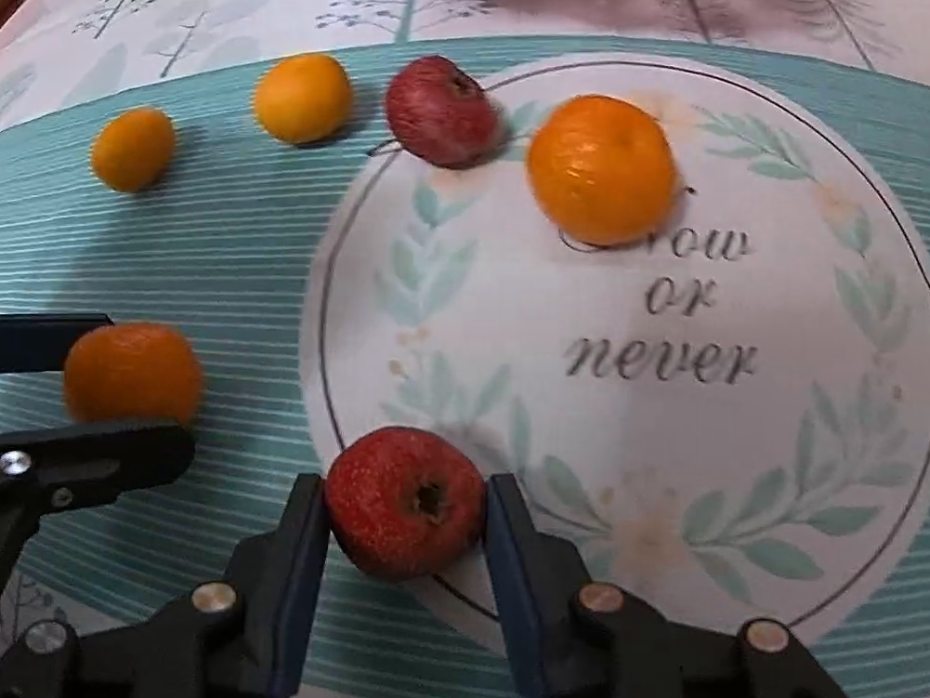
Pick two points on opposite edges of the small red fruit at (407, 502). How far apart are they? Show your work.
True span ~ 3.1 cm
Edges: (389, 427), (426, 575)
Span in the image = sqrt((426 - 389)**2 + (575 - 427)**2) = 153 px
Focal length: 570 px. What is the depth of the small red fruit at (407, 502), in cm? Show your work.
Distance from the camera = focal length * true span / span in the image = 570 * 3.1 / 153 = 11.5 cm
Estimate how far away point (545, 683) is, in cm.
6.3
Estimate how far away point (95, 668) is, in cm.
6.1
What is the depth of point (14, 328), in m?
0.14
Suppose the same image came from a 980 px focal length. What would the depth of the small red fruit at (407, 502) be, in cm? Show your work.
Distance from the camera = focal length * true span / span in the image = 980 * 3.1 / 153 = 19.9 cm
